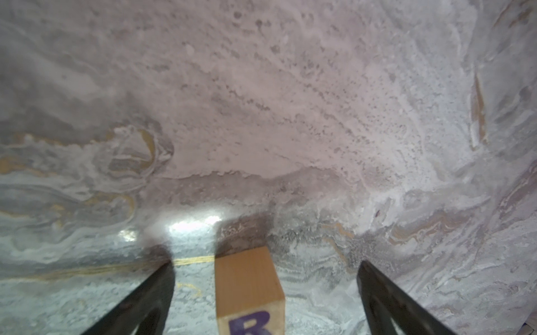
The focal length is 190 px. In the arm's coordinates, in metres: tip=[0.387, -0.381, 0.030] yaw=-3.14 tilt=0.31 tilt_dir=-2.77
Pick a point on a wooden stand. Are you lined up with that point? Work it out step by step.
Wooden stand: pixel (250, 298)
Going straight down, the gripper lands at: (266, 271)
Offset right in the picture: about -0.010 m
Offset up in the picture: about 0.001 m
Picture right, in the arm's axes = (cos(yaw), sin(yaw)) = (cos(-3.14), sin(-3.14)) = (-1.000, -0.002)
Picture up, in the arm's axes = (-sin(yaw), cos(yaw)) = (0.002, -1.000)
Move = offset right * picture right + offset up * picture up = -0.010 * (-1.000, -0.002) + 0.001 * (0.002, -1.000) = (0.010, -0.001) m
Goal = tip + move = (0.387, -0.381) + (0.010, -0.001) = (0.397, -0.382) m
Length of the move = sqrt(0.010^2 + (-0.001)^2) = 0.010 m
Lined up (within 0.02 m)? 0.010 < 0.02, so yes
